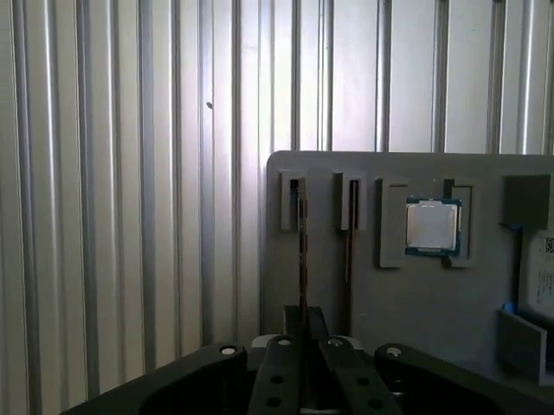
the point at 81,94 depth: 22.4 cm
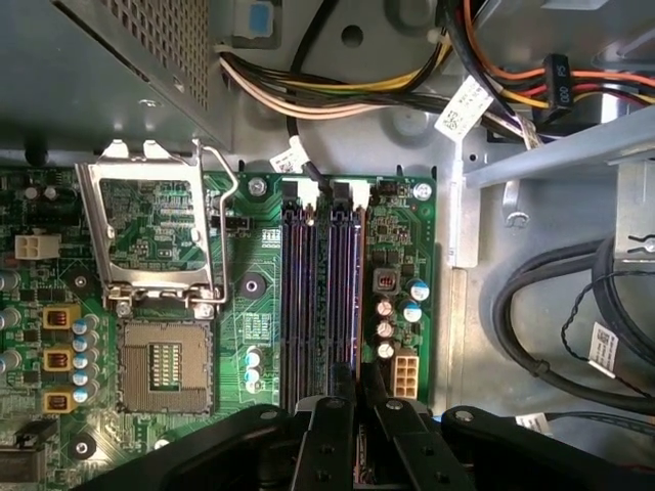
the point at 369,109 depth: 18.5 cm
